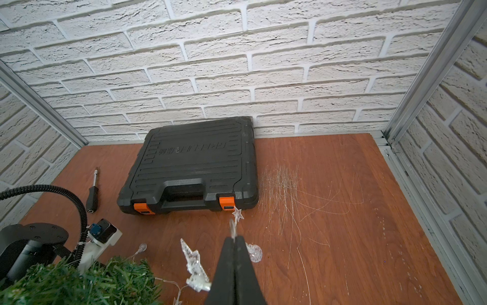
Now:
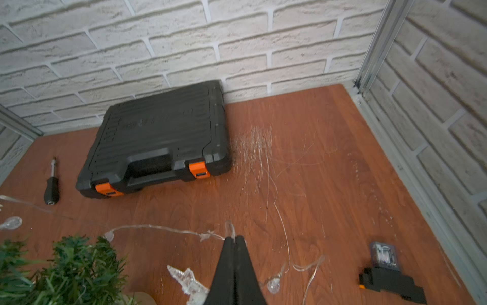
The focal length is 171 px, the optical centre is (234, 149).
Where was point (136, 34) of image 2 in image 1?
[185, 74]
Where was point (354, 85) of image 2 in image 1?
[382, 136]
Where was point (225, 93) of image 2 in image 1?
[254, 128]
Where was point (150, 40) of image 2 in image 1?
[196, 79]
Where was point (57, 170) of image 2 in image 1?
[98, 180]
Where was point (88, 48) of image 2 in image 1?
[143, 81]
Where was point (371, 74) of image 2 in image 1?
[402, 128]
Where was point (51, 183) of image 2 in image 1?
[93, 192]
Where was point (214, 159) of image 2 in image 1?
[243, 196]
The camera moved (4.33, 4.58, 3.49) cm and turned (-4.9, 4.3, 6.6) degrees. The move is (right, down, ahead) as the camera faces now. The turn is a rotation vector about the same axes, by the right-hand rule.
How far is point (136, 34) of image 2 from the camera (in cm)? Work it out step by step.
Match in image 1: (185, 74)
Lens distortion: small, but non-square pixels can throw off triangulation
Depth by eye ~ 41.0 cm
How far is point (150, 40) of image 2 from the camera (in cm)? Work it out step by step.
Match in image 1: (196, 79)
Lens distortion: small, but non-square pixels can throw off triangulation
Depth by eye ~ 41.9 cm
